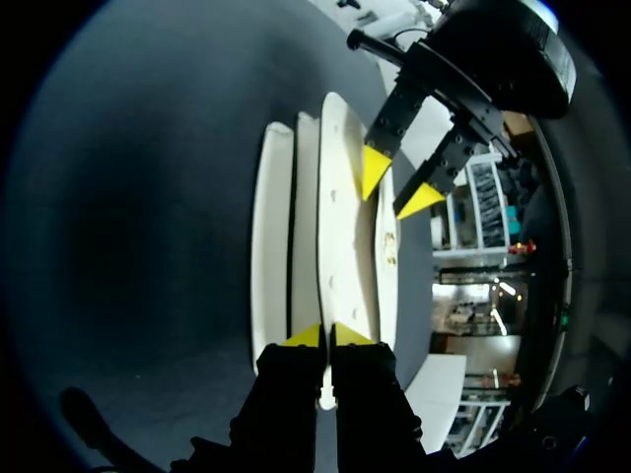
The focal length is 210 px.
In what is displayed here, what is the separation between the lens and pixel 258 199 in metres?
0.13

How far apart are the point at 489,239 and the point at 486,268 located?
1.599 feet

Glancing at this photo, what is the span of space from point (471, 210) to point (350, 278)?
2810 millimetres

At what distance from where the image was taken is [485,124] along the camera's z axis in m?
0.10

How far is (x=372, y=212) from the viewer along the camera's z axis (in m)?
0.16

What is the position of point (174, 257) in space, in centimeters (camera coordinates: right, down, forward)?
(-8.1, 0.7, 9.0)

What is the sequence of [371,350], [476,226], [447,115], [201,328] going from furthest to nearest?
[476,226]
[447,115]
[201,328]
[371,350]

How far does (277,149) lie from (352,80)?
0.27 m

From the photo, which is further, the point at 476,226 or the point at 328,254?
the point at 476,226

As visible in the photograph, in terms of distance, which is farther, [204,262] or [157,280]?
[204,262]

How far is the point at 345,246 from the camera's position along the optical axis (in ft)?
0.41

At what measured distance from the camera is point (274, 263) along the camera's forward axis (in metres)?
0.14

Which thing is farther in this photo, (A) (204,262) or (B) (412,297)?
(B) (412,297)

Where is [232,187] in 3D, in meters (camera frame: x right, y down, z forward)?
(-0.060, -0.036, 0.121)

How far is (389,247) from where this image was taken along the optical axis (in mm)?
170

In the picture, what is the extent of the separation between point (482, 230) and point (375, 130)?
2.49 m

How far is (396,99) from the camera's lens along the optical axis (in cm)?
11.1

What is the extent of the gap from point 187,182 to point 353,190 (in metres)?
0.11

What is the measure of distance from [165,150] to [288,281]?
0.12m

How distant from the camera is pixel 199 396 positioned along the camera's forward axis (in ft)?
0.28

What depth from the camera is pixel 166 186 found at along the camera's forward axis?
0.09m

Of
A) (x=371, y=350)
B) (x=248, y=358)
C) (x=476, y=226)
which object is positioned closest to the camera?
(x=371, y=350)

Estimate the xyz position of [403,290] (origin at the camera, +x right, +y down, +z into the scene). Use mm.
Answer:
(145, 85, 365)
